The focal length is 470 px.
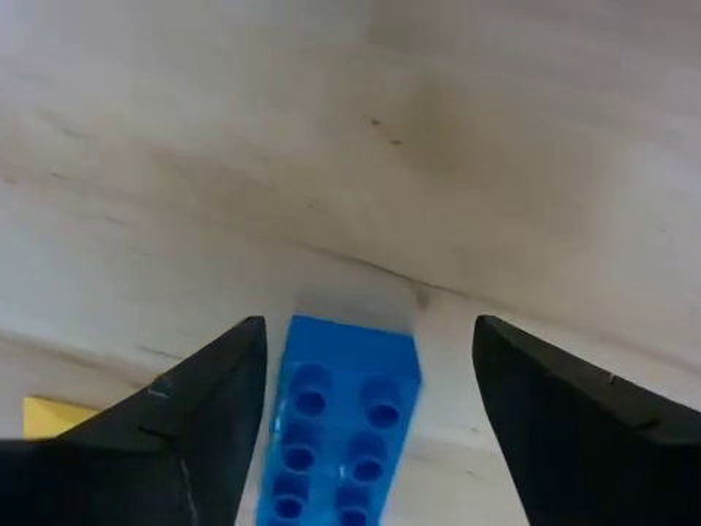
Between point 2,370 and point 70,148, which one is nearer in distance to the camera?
point 70,148

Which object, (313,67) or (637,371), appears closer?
(313,67)

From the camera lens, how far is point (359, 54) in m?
0.099

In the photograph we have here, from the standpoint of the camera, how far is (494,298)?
4.71 inches

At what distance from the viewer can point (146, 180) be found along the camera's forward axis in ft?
0.360

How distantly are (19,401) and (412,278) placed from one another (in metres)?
0.119

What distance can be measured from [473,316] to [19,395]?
13.1 cm

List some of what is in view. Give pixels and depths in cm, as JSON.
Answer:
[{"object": "blue studded block", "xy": [342, 417], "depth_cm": 10.7}, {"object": "yellow block", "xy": [59, 417], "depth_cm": 13.1}]

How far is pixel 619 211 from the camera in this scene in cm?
11.0

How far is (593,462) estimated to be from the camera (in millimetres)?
68

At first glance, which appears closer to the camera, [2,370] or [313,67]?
[313,67]

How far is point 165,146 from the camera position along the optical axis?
4.20 inches

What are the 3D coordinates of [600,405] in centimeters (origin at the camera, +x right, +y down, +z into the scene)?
(3.5, 2.0, 6.7)

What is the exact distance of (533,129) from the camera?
4.09 inches

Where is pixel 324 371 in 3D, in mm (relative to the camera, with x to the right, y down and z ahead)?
(-6, 23, 103)

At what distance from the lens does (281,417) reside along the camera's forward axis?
0.106 m

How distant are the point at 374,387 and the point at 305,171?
0.051 meters
